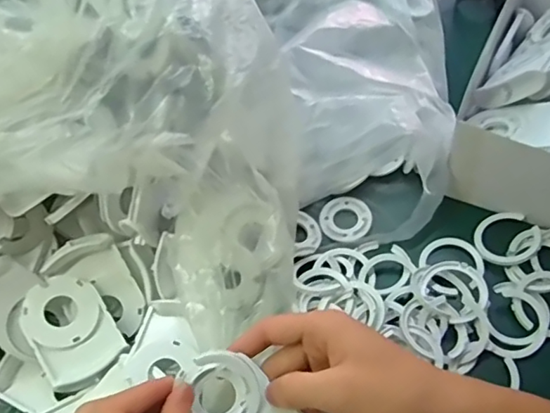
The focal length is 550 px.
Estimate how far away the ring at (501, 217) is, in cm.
44.8
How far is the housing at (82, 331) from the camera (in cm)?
41.5
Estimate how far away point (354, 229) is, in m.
0.47
